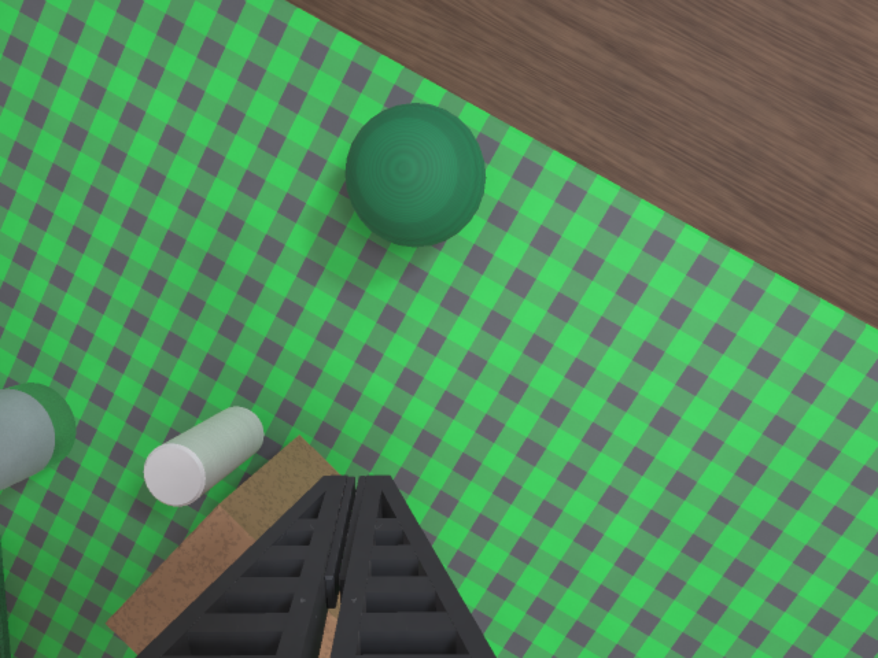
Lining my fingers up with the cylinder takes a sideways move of 8cm to the left.
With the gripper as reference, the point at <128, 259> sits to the left.
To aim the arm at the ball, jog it 1cm to the right and 4cm up.
